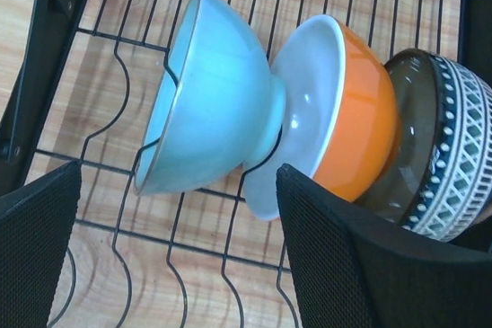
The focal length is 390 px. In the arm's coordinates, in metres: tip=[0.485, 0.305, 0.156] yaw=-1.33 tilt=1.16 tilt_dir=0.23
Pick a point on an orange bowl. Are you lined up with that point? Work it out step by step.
Orange bowl: at (362, 150)
Where the gripper would land if lowered vertically: (179, 185)
Gap right in the picture ≈ 0.084 m
Gap up in the picture ≈ 0.013 m
Picture right, in the arm's axes = (cos(yaw), sin(yaw)) = (cos(-1.33), sin(-1.33)) = (0.238, -0.971)
Picture up, in the arm's axes = (-sin(yaw), cos(yaw)) = (0.971, 0.238)
Move = gap right * picture right + gap up * picture up = 0.084 * (0.238, -0.971) + 0.013 * (0.971, 0.238) = (0.033, -0.078) m
Goal = tip + move = (0.485, 0.305) + (0.033, -0.078) = (0.518, 0.227) m
Distance to move = sqrt(0.033^2 + (-0.078)^2) = 0.085 m
Lined up (within 0.02 m)? 0.085 >= 0.02, so no
